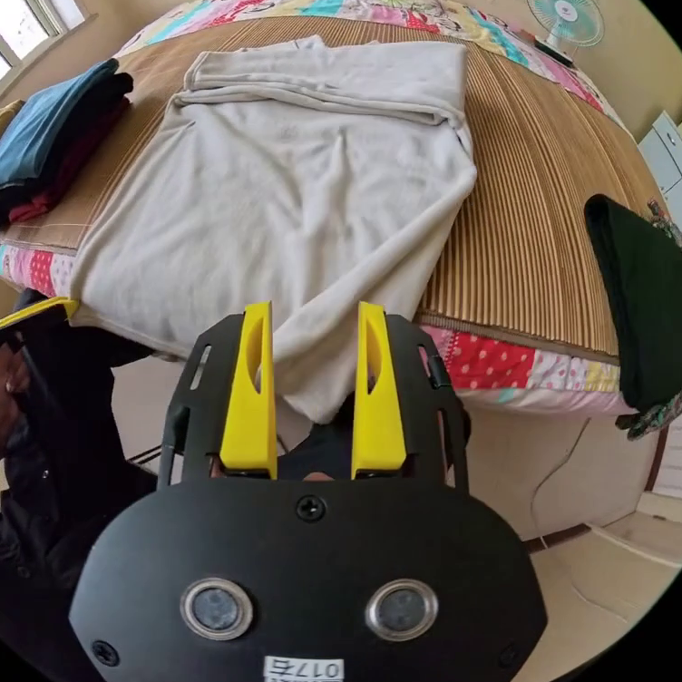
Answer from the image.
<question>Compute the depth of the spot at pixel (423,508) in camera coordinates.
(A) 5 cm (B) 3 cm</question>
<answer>(A)</answer>
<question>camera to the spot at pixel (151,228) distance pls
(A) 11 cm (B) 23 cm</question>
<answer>(B)</answer>
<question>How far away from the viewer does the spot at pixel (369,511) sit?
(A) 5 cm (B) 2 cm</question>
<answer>(A)</answer>
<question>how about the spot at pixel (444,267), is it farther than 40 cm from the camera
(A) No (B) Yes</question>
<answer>(A)</answer>
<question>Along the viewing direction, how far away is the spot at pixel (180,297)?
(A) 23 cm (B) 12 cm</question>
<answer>(A)</answer>
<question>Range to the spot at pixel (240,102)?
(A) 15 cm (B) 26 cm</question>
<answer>(B)</answer>
